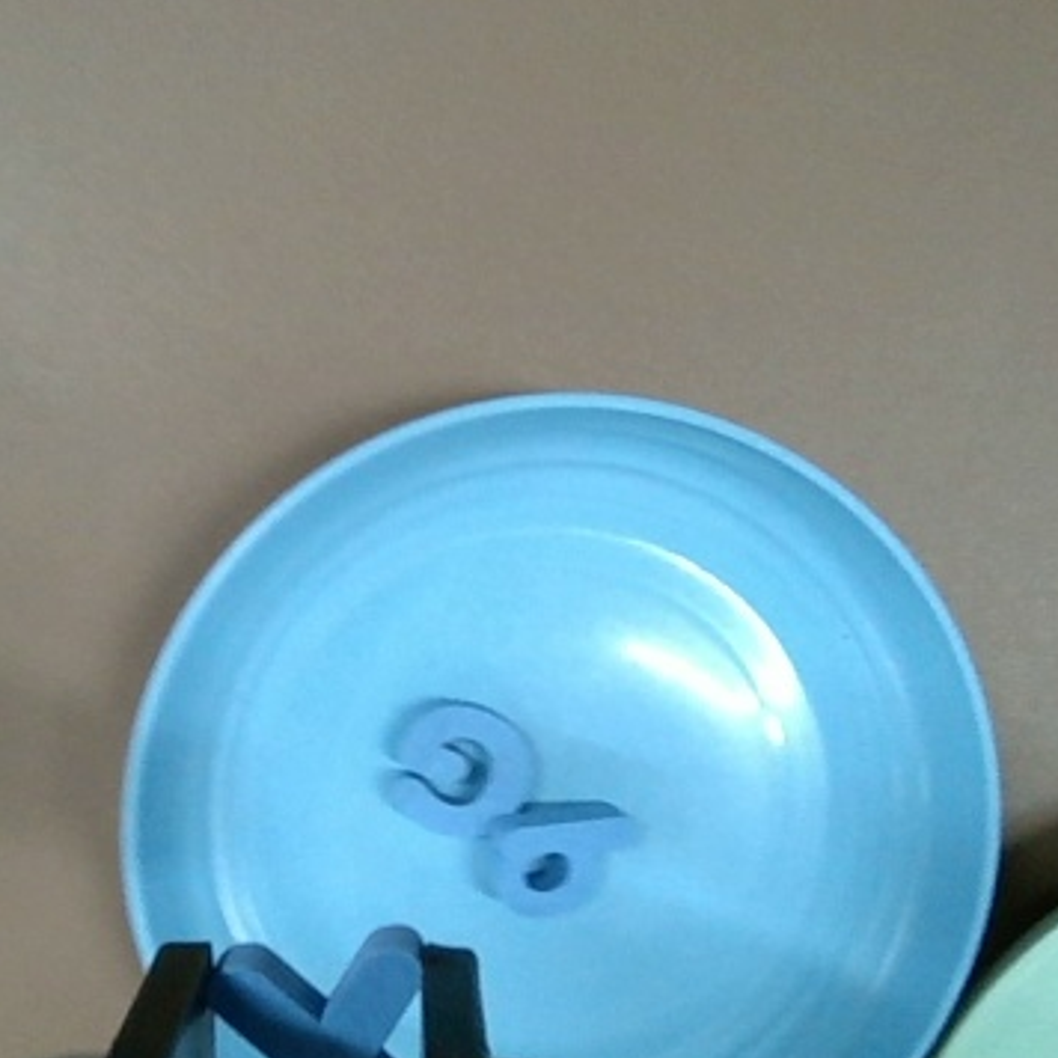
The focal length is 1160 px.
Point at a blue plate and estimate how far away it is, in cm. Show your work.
Location: (723, 658)
Edges: (196, 594), (989, 902)
Size in the image = sqrt((989 - 196)^2 + (902 - 594)^2) = 851 px
Actual size ≈ 19.0 cm
Distance = focal length * actual size / size in the image = 1160 * 19.0 / 851 = 25.9 cm
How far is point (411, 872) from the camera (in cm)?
27.9
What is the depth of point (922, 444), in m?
0.28
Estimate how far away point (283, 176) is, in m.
0.27
